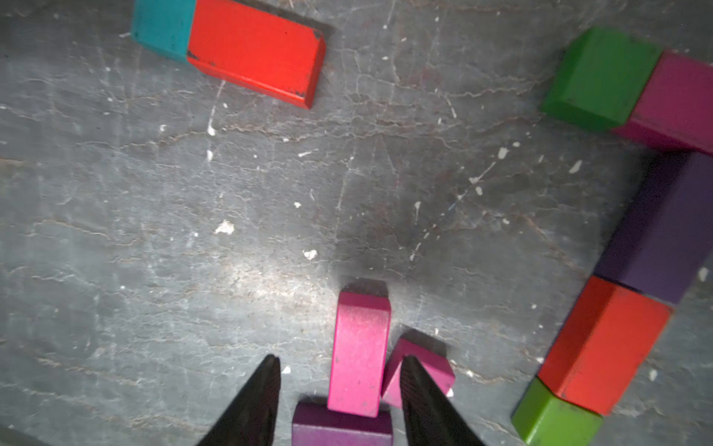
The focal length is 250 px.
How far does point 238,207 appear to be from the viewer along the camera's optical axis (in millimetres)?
143

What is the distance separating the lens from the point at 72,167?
0.148m

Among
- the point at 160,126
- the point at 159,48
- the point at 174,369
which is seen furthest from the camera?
the point at 174,369

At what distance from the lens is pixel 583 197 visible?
0.127 metres

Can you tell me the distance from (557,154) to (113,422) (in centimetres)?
31.8

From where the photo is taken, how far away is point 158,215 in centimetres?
14.8

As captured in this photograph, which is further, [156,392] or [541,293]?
[156,392]

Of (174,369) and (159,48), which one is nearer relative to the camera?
(159,48)

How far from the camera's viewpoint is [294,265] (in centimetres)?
14.6

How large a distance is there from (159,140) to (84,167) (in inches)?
2.01

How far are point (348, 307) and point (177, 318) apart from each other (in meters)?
0.111

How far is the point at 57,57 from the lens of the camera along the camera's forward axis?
138 mm

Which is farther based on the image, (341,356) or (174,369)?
(174,369)

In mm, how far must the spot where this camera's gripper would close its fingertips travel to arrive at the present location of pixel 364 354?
44

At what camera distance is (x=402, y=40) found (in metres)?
0.122

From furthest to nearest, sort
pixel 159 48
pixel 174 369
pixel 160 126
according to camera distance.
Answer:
pixel 174 369
pixel 160 126
pixel 159 48

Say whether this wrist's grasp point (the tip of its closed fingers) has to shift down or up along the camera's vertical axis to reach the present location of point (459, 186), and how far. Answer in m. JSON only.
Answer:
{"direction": "up", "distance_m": 0.069}

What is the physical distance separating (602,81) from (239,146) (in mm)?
170

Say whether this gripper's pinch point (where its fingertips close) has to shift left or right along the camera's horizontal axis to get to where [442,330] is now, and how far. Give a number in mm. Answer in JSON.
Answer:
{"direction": "right", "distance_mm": 57}

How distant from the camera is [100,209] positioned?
15.1 cm

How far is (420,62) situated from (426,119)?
0.025 m

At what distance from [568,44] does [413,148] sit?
0.082 m

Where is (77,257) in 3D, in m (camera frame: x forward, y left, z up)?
(0.157, 0.168, -0.020)

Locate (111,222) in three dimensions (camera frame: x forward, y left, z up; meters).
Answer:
(0.151, 0.140, 0.001)

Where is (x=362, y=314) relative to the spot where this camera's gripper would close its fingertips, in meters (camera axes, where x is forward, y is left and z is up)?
(0.037, -0.009, 0.006)

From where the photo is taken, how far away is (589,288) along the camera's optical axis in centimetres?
13.1

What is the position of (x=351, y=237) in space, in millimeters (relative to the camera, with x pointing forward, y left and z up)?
(140, -4, -7)
